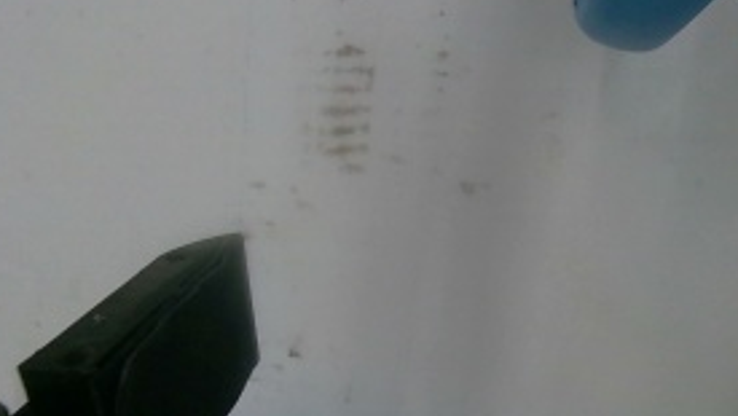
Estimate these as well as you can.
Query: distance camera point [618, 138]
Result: About 30.0 centimetres
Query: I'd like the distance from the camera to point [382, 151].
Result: About 33.8 centimetres
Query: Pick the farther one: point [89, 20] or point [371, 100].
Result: Point [89, 20]
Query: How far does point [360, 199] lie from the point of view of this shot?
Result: About 34.3 centimetres
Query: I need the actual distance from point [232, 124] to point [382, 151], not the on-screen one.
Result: About 9.4 centimetres
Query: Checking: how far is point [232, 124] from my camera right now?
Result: About 36.5 centimetres
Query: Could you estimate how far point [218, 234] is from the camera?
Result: About 37.0 centimetres
